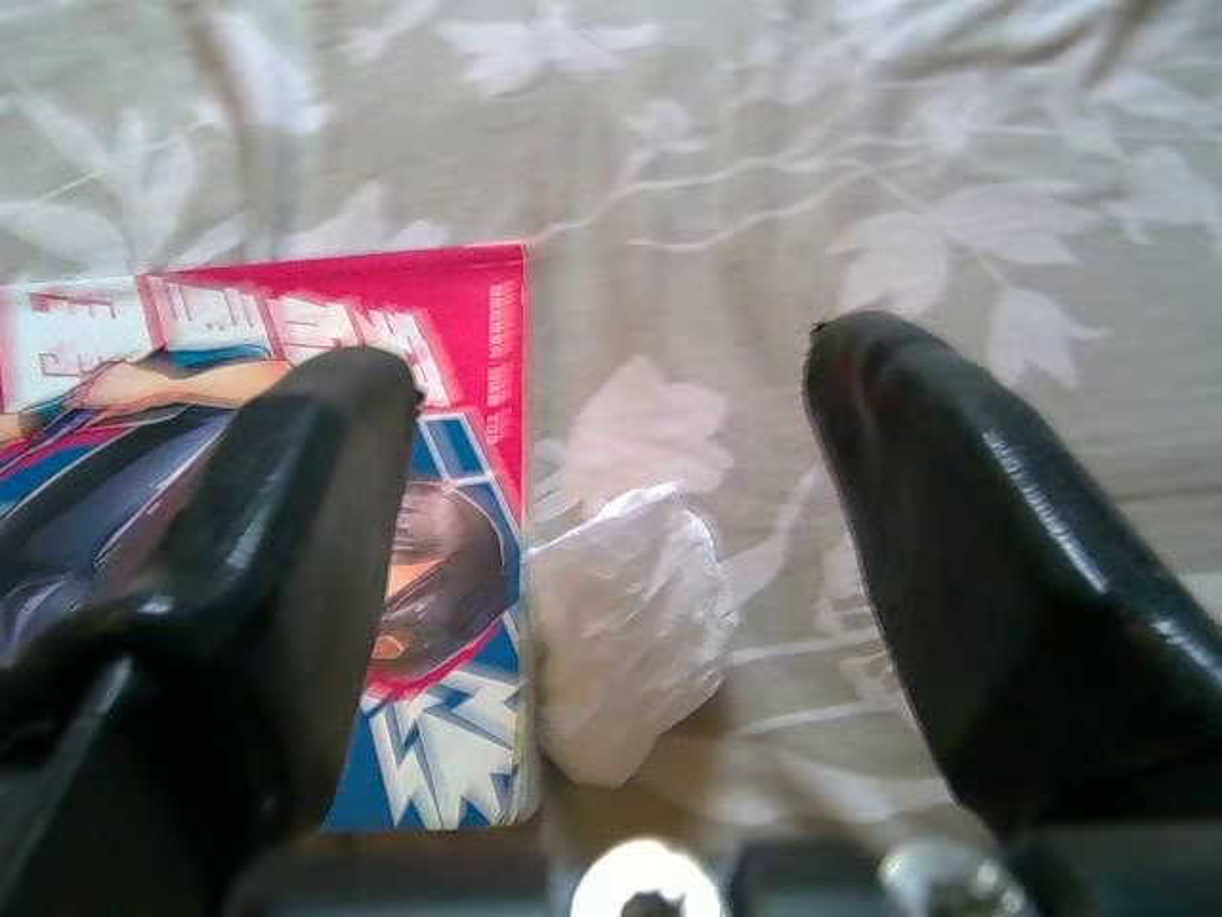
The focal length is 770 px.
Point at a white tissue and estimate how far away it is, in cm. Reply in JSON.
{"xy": [634, 612], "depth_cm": 16.9}
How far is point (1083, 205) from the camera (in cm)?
21.4
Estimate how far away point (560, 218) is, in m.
0.219
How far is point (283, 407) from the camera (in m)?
0.070
